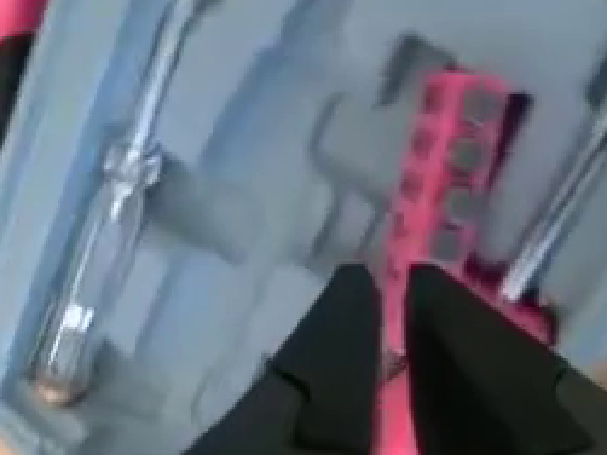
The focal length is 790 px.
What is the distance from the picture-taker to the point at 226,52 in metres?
0.17

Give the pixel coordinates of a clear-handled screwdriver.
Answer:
(124,160)

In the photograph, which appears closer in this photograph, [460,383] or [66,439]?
[460,383]

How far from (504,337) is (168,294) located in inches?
4.73

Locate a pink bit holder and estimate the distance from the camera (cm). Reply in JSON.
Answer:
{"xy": [448, 170], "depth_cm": 14.1}

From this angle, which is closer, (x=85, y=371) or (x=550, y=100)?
(x=550, y=100)

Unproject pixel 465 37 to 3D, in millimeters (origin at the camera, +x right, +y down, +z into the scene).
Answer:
(30, -35, 144)

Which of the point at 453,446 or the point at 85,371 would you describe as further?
the point at 85,371

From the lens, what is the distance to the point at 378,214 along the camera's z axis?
161mm

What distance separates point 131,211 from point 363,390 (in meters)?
0.13

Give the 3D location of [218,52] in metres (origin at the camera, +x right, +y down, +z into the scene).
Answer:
(-0.018, -0.038, 0.170)

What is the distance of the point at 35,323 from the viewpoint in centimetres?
20.0

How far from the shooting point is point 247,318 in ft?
0.59

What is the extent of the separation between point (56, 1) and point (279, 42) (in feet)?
0.18

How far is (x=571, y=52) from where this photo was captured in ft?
0.44

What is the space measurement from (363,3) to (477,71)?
27mm

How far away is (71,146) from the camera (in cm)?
18.1

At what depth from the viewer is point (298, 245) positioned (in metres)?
0.17

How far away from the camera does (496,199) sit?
0.477 ft
